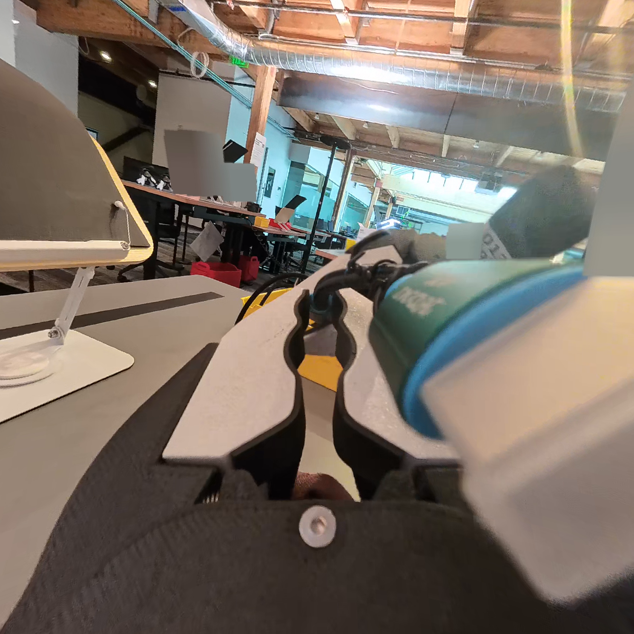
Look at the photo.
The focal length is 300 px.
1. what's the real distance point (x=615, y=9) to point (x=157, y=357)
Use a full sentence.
The real-world distance between point (x=615, y=9) and point (x=157, y=357) is approximately 416 centimetres.
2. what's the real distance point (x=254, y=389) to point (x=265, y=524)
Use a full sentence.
The real-world distance between point (x=254, y=389) and point (x=265, y=524) is approximately 3 centimetres.
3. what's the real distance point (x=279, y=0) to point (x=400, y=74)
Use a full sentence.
The real-world distance between point (x=279, y=0) and point (x=400, y=74) is approximately 201 centimetres.
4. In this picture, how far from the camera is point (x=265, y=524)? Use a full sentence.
The z-distance from the camera to point (x=265, y=524) is 5 centimetres.
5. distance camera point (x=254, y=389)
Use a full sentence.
The camera's distance to point (x=254, y=389) comes out to 8 centimetres.
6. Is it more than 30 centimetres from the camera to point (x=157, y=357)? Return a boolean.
True
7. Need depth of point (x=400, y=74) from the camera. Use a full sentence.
From where the picture was taken, point (x=400, y=74) is about 337 centimetres away.
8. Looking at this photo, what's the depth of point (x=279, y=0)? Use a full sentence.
The distance between the lens and point (x=279, y=0) is 386 centimetres.
